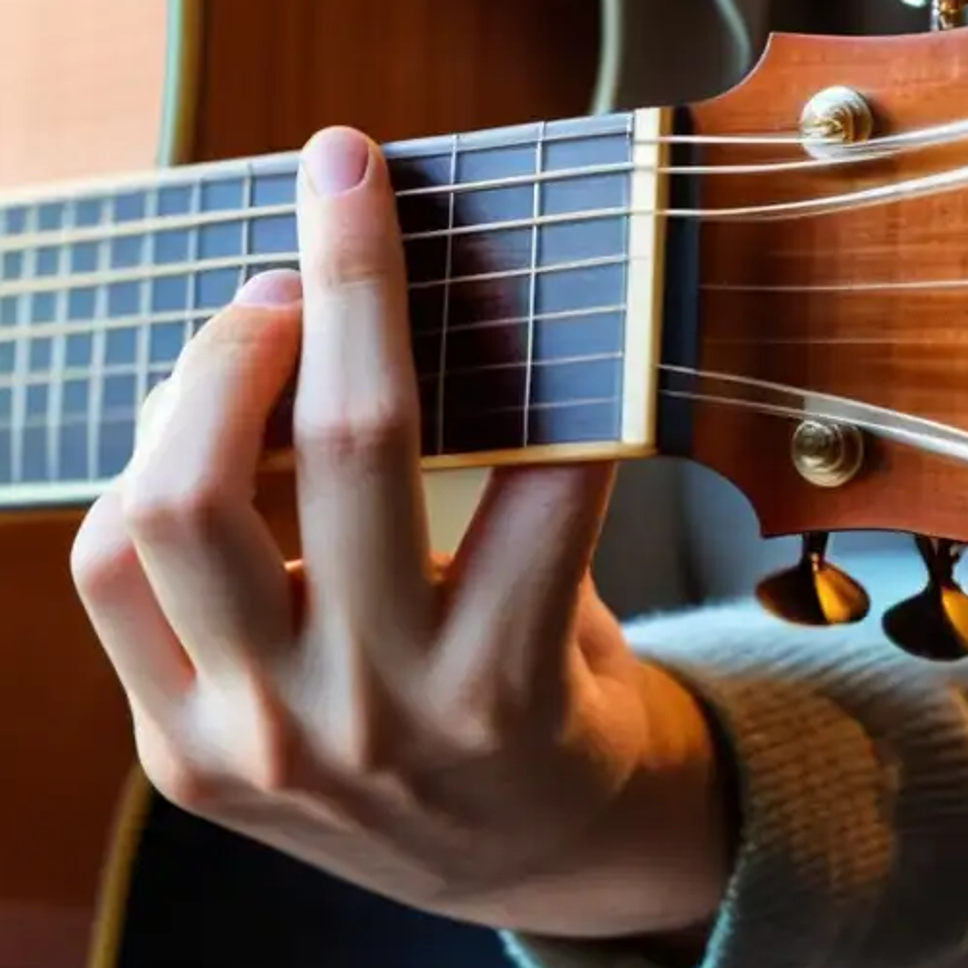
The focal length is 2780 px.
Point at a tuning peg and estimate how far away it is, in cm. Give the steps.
Pixel: (941, 612)
Opposite edges: (932, 538), (947, 658)
Apparent span = sqrt((947 - 932)^2 + (658 - 538)^2) = 121 px
True span ≈ 3.5 cm
Depth = focal length * true span / apparent span = 2780 * 3.5 / 121 = 80.4 cm
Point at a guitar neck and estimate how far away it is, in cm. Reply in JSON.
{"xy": [174, 255], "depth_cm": 92.1}
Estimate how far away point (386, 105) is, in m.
1.037
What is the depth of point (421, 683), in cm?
84.3
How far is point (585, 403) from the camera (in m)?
0.807
